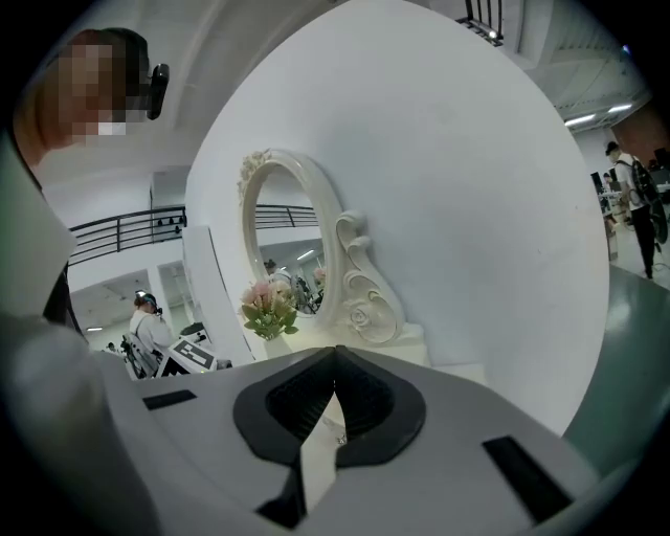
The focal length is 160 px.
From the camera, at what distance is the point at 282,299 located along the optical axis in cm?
35.8

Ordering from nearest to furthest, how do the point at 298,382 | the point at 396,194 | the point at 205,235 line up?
1. the point at 298,382
2. the point at 396,194
3. the point at 205,235

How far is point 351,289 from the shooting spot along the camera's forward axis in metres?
0.371

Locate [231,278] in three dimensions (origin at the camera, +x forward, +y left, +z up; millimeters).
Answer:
(1059, 774, -66)

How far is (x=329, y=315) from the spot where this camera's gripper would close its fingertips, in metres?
0.326

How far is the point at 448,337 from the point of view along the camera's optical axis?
292mm

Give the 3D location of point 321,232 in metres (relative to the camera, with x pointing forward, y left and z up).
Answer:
(0.372, 0.033, 0.089)

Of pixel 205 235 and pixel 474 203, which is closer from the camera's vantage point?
pixel 474 203

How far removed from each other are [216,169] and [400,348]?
1502 mm

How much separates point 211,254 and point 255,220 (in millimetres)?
939

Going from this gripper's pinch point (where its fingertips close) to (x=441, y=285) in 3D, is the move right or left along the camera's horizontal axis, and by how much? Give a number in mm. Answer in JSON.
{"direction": "right", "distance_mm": 221}

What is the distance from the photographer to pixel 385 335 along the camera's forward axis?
0.342 metres

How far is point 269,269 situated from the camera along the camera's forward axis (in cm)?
69.8

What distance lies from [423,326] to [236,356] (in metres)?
1.538

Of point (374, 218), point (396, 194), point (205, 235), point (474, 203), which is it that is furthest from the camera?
point (205, 235)

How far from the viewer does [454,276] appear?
0.268 metres

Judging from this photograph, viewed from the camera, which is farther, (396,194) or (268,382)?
(396,194)

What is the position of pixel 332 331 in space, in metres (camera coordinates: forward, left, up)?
(0.454, 0.010, -0.182)

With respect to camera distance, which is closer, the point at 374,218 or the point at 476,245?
the point at 476,245

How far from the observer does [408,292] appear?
13.05 inches

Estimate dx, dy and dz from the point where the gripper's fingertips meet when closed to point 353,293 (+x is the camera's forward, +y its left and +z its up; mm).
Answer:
(267, -49, -3)

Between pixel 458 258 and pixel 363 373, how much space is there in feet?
0.968

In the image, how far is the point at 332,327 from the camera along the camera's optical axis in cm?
44.8

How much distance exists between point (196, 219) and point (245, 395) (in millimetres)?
2455

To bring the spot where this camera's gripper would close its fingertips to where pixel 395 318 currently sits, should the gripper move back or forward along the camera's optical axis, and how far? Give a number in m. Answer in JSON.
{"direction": "forward", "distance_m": 0.211}

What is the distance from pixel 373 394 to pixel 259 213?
0.751 meters

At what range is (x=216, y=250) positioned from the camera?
1.206 m
